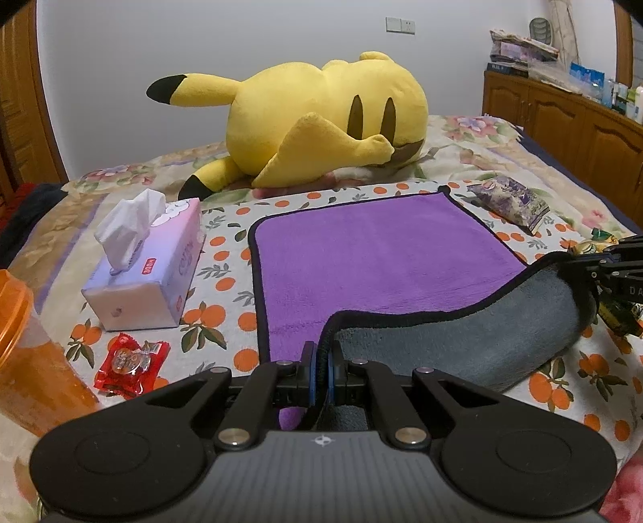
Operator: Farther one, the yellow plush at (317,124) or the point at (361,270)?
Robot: In terms of distance to the camera, between the yellow plush at (317,124) and the point at (361,270) the larger belongs to the yellow plush at (317,124).
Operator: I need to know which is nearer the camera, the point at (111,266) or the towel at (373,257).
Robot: Of the two, the point at (111,266) and the towel at (373,257), the one nearest the camera is the point at (111,266).
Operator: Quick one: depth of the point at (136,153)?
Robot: Measured from the camera, the point at (136,153) is 128.9 cm away.
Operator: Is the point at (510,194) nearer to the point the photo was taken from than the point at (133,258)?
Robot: no
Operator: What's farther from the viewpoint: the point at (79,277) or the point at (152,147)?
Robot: In this photo, of the point at (79,277) and the point at (152,147), the more distant one is the point at (152,147).
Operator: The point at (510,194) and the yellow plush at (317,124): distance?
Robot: From the point at (510,194) to the yellow plush at (317,124) it is 30.0 cm.
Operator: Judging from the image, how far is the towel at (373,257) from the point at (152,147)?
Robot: The point at (152,147) lies at a distance from the towel at (373,257) of about 155.0 cm.
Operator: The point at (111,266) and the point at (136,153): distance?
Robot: A string stretched from the point at (111,266) to the point at (136,153) would measure 152.2 cm.
